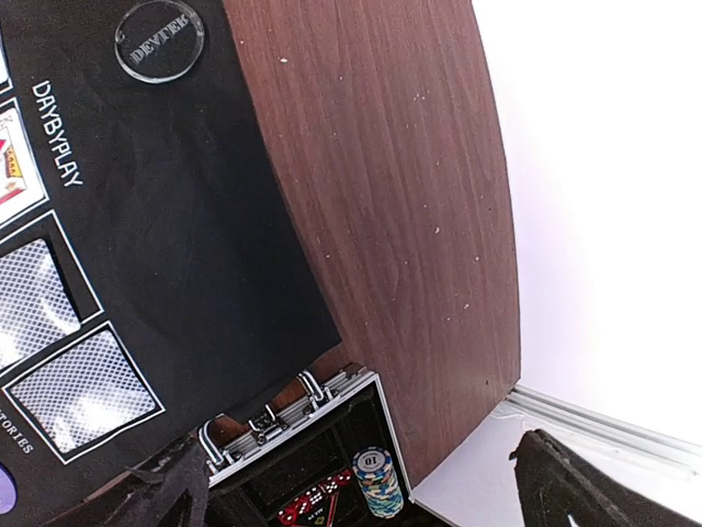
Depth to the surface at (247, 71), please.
Around 237 millimetres.
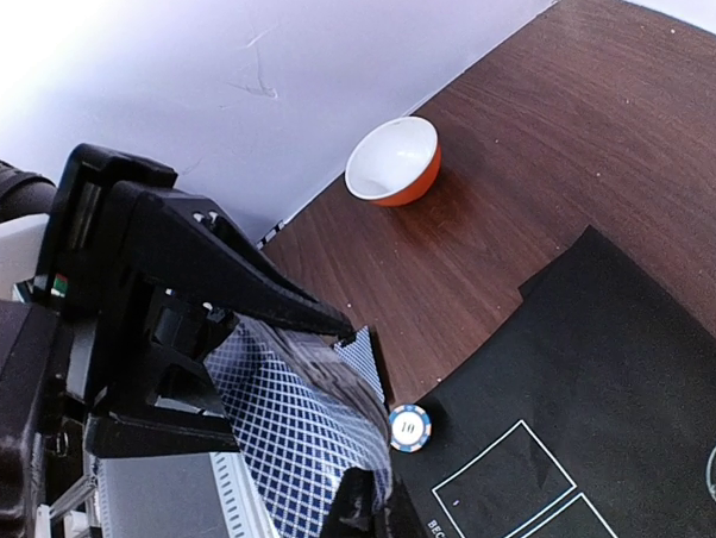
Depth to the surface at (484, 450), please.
Around 292 millimetres.
